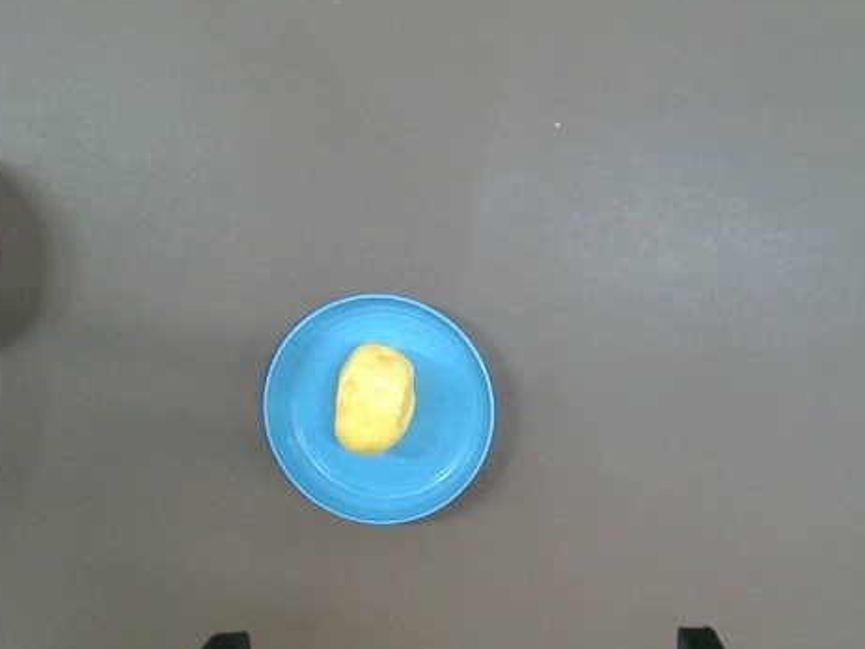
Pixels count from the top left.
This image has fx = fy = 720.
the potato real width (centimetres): 6.3
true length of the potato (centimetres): 9.0
